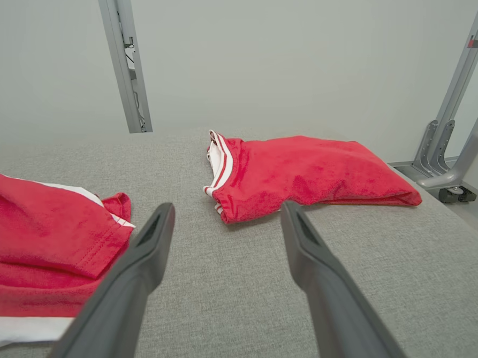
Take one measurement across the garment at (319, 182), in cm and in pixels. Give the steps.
Physical size ≈ 22.2 cm
Opposite edges: (213, 176), (414, 188)
Apparent size = √((414 - 213)² + (188 - 176)²) = 201 px
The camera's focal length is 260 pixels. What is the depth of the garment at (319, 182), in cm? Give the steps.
Distance from the camera = focal length · physical size / apparent size = 260 · 22.2 / 201 = 28.7 cm
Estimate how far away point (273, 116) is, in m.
0.84
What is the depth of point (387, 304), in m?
0.20
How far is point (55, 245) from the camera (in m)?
0.20
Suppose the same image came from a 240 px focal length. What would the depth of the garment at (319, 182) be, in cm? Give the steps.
Distance from the camera = focal length · physical size / apparent size = 240 · 22.2 / 201 = 26.5 cm
